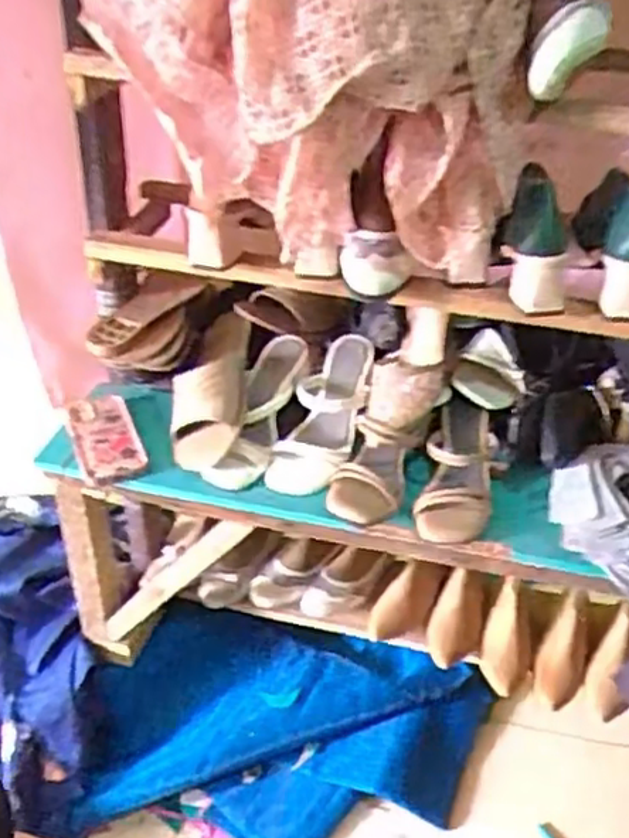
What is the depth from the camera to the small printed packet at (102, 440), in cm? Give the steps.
Opposite edges: (87, 397), (120, 480)
Real size parallel to the image plane ≈ 11.7 cm
Size in the image = √((120 - 87)² + (480 - 397)²) = 89 px
Focal length ≈ 840 px
Distance from the camera = focal length · real size / size in the image = 840 · 11.7 / 89 = 110.4 cm
